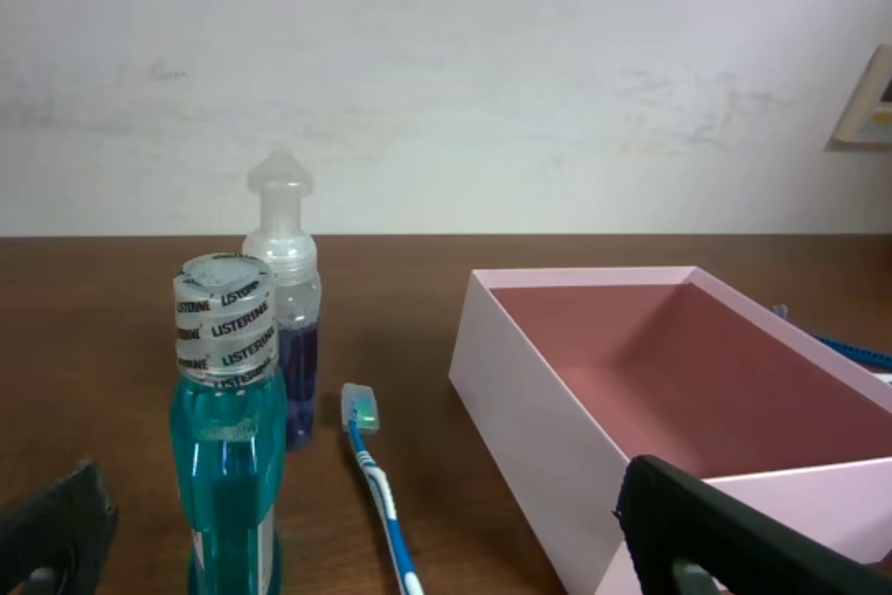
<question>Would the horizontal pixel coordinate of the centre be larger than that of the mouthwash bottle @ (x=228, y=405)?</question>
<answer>yes</answer>
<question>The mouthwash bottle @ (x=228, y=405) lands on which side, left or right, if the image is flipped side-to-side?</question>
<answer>right</answer>
